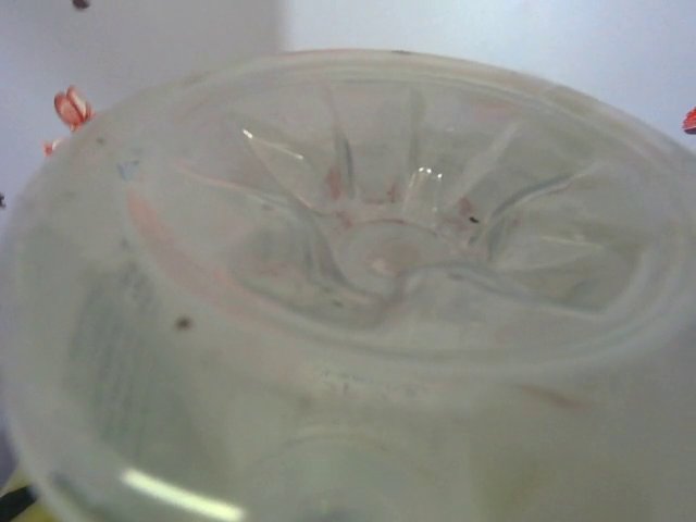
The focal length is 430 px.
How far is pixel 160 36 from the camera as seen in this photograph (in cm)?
37.8

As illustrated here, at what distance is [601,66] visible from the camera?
0.369 m

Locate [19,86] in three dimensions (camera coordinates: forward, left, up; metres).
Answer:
(0.420, 0.332, 0.175)

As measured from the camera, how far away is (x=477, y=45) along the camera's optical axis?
1.195 ft

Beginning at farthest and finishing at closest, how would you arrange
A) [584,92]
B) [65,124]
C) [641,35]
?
[65,124] > [584,92] > [641,35]

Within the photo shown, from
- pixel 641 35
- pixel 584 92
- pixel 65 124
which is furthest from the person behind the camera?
pixel 65 124

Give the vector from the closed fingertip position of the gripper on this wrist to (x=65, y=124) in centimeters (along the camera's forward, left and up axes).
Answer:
(35.2, 30.4, 18.2)

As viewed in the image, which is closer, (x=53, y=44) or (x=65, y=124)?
(x=53, y=44)

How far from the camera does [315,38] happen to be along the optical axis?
0.370 m

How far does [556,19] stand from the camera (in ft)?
1.137

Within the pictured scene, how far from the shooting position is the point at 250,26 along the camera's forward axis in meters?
0.366

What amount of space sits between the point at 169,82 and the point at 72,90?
104 mm

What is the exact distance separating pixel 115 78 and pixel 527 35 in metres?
0.383

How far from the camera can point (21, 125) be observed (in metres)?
0.449

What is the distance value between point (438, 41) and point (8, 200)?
542 mm

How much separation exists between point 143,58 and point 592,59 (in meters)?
0.405

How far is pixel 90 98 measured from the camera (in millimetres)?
422

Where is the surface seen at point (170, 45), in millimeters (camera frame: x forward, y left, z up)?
(382, 165, 197)

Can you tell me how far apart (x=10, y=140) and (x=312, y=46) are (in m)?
0.359

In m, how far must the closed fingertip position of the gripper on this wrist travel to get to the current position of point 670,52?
0.435

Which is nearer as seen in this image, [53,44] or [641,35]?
[641,35]

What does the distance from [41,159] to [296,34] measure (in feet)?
1.094

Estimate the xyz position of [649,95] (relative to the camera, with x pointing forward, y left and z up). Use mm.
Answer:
(382, -272, 152)

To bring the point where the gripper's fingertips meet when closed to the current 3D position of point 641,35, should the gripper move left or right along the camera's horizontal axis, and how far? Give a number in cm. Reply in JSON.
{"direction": "right", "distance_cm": 24.1}

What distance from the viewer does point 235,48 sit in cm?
37.8

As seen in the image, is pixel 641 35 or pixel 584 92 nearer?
pixel 641 35
